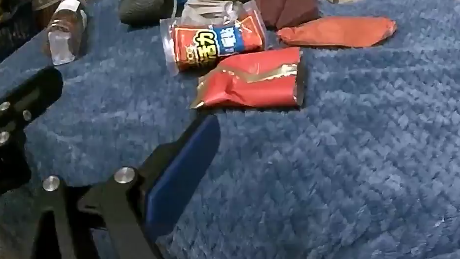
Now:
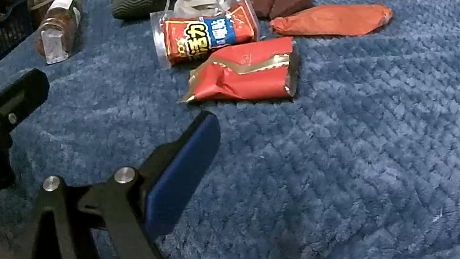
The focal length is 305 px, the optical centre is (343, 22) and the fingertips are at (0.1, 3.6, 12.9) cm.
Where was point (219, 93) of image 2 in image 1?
[228, 100]
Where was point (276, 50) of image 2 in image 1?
[284, 59]
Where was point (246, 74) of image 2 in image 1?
[254, 83]
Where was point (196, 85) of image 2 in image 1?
[205, 92]
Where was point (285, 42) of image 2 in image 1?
[293, 52]
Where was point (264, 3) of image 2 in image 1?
[271, 13]
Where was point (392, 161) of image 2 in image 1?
[396, 169]
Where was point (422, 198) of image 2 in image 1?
[425, 204]
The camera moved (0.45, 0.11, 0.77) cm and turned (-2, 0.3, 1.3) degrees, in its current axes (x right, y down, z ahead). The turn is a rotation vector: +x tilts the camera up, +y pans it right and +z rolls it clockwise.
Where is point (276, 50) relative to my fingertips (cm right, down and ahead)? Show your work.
Match in image 1: (284, 59)
Lens distortion: small
Without the rotation = (284, 59) rotated by (2, -0.3, -1.3) degrees = (283, 50)
Parallax in x = 283 - 276 = 7 px, too small to triangulate
Depth by eye ~ 25.4 cm
Right of the camera = (x - centre x) * depth / focal length = (276 - 343) * 25.4 / 305 = -5.6 cm
Down from the camera = (y - centre y) * depth / focal length = (50 - 22) * 25.4 / 305 = 2.3 cm
Offset = (right, down, depth) - fingertips = (-5.6, 2.3, 25.4) - (0.1, 3.6, 12.9) = (-5.7, -1.3, 12.5) cm
Is that point where the fingertips would close? no
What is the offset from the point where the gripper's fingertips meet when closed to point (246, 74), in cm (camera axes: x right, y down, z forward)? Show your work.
Match in image 1: (254, 83)
Lens distortion: small
Without the rotation = (254, 83) rotated by (2, -0.3, -1.3) degrees = (254, 74)
Parallax in x = 254 - 246 = 8 px, too small to triangulate
Depth by eye ~ 23.2 cm
Right of the camera ~ -7.8 cm
Down from the camera ~ 4.2 cm
Offset = (right, down, depth) - fingertips = (-7.8, 4.2, 23.2) - (0.1, 3.6, 12.9) = (-7.9, 0.6, 10.3) cm
Is that point where the fingertips would close? no
